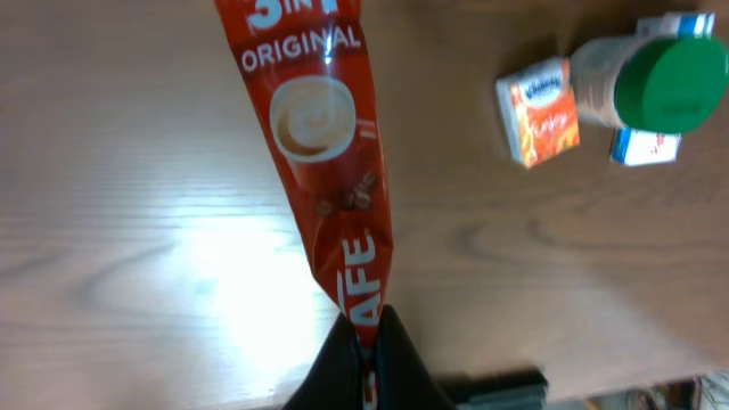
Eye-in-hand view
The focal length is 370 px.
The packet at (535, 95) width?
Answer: ~54 mm
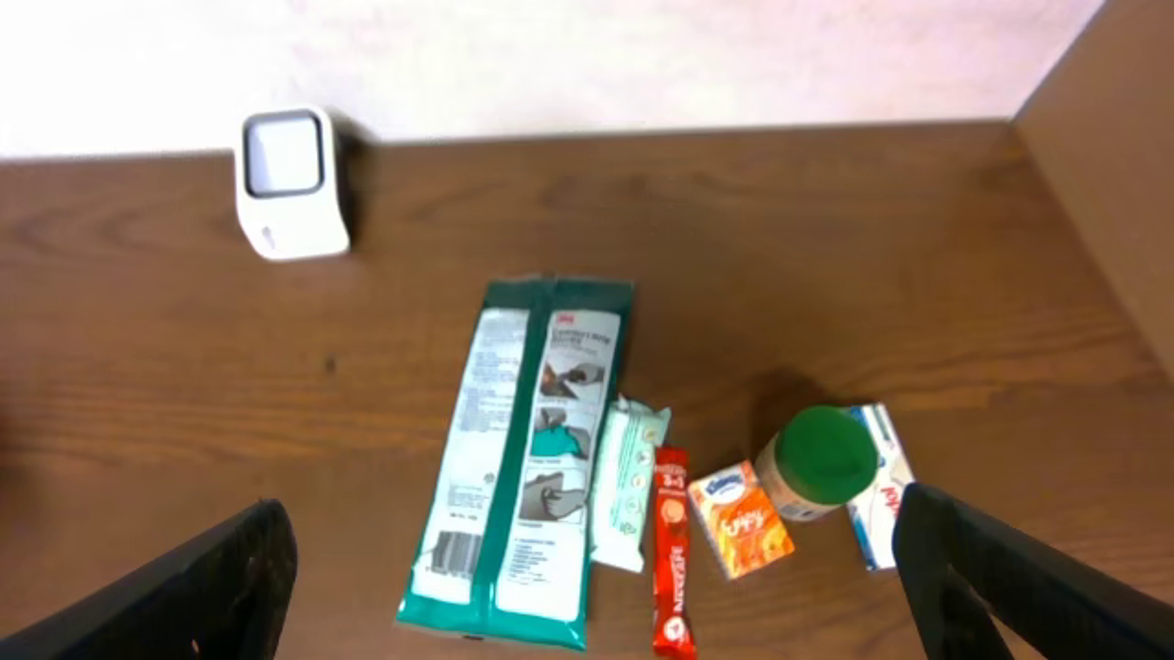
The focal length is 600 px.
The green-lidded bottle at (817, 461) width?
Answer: ~83 mm
